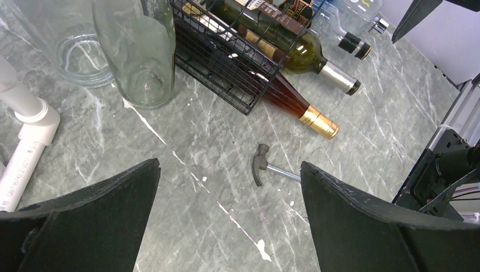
Only counting the approach direction, the hammer at (258, 164) is forward of the fingertip plane by 0.13 m.
Measured along the approach axis, the fingertips are short of the wine bottle at (228, 64) by 0.23 m.
For alignment with the wine rack at (198, 25), the direction of travel is left.
The wine rack at (198, 25) lies ahead of the gripper tips, along the gripper axis, by 0.26 m.
